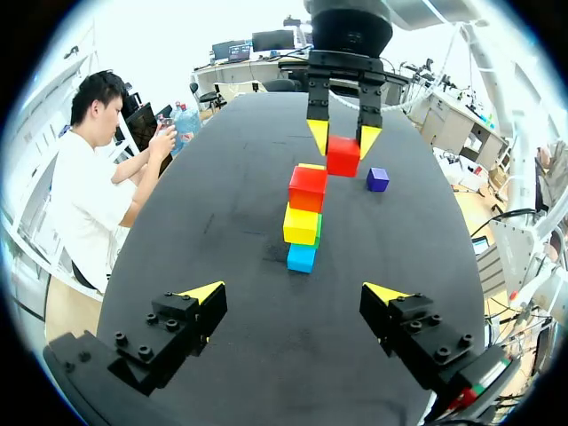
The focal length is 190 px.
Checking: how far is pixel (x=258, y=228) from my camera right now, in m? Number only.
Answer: 0.272
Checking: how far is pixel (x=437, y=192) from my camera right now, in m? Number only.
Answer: 0.318
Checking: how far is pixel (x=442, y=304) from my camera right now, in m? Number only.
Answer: 0.188
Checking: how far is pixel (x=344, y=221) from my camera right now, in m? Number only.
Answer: 0.277
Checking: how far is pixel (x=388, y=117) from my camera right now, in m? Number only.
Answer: 0.519
